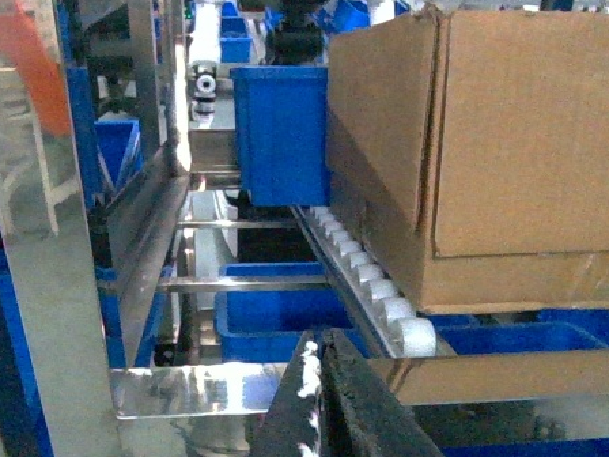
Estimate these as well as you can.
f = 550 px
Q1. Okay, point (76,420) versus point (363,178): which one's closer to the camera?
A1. point (76,420)

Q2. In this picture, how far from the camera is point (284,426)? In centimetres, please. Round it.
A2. 7

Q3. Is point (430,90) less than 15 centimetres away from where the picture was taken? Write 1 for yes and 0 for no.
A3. 0

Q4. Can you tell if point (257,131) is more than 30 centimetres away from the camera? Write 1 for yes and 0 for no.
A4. 1

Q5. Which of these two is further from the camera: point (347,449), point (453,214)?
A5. point (453,214)

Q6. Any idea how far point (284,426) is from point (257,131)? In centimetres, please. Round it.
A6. 63

